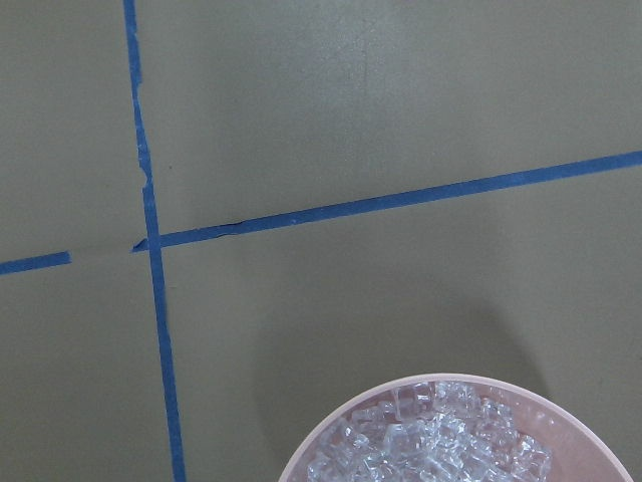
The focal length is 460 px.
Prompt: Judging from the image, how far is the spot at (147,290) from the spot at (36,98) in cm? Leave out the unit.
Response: 19.3

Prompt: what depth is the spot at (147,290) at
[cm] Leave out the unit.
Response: 36.7

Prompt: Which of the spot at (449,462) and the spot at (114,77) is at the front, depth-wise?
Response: spot at (449,462)

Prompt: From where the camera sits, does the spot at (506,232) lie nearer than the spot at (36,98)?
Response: yep

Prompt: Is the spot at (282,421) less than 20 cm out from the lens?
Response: nope

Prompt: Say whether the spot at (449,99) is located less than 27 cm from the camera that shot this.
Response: nope

